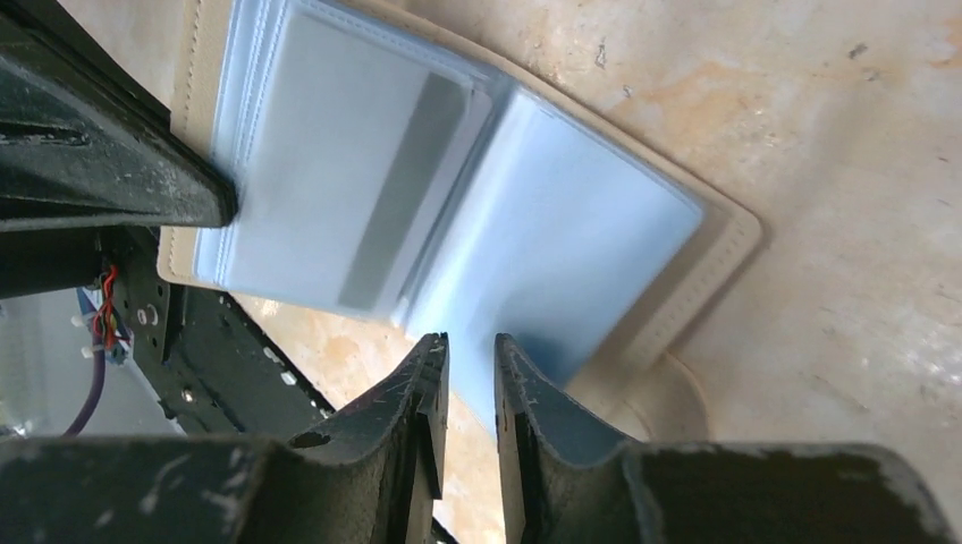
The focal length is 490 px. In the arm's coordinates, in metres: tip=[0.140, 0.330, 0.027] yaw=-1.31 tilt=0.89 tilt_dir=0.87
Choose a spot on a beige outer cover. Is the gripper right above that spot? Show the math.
Beige outer cover: pixel (723, 243)
Going straight down, the gripper lands at: (485, 335)
Error right in the image ~ 0.065 m
Error up in the image ~ 0.034 m
Image right, in the arm's axes = (cos(yaw), sin(yaw)) = (cos(-1.31), sin(-1.31)) = (0.258, -0.966)
Image up, in the arm's axes = (-sin(yaw), cos(yaw)) = (0.966, 0.258)
Move = error right * image right + error up * image up = 0.065 * (0.258, -0.966) + 0.034 * (0.966, 0.258) = (0.050, -0.054) m
Goal = tip + move = (0.140, 0.330) + (0.050, -0.054) = (0.190, 0.276) m
Length of the move = sqrt(0.050**2 + (-0.054)**2) = 0.074 m
Lined up (within 0.02 m)? 0.074 >= 0.02, so no
